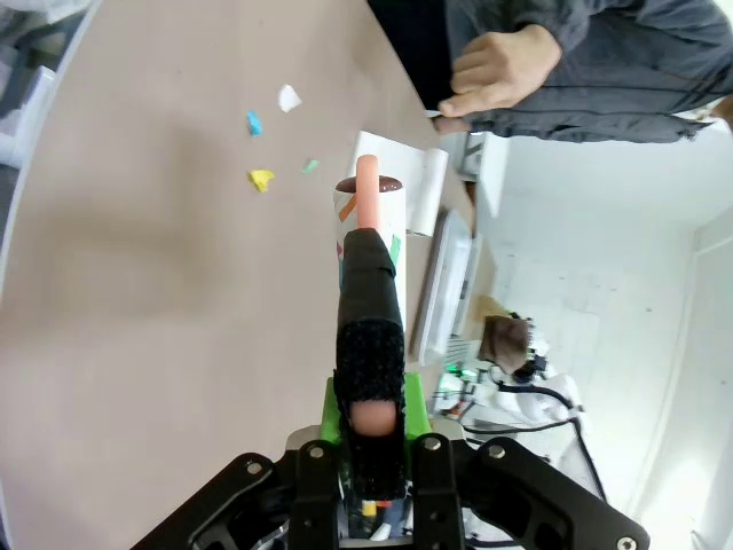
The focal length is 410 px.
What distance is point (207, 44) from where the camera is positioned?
0.774 feet

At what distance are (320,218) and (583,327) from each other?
389.4 centimetres

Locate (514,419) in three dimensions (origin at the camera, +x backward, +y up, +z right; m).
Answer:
(-2.087, -0.669, 0.760)

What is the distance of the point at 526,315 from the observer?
3.88m

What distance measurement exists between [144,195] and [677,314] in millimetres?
4475

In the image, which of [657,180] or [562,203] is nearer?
[657,180]

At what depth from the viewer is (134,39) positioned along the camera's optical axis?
0.598 ft

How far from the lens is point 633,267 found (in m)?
3.58

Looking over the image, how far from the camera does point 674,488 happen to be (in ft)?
8.36

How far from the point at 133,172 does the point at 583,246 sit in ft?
13.88

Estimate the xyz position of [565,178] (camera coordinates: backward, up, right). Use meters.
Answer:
(-3.615, 1.145, 1.848)

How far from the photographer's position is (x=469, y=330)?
2.47m

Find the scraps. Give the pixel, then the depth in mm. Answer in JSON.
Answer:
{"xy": [261, 179], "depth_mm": 328}

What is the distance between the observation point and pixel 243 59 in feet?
0.89

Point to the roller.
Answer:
[369, 212]

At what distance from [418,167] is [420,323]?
45.3 cm

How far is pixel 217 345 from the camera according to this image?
323mm

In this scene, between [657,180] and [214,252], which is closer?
[214,252]

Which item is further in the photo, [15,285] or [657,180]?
[657,180]
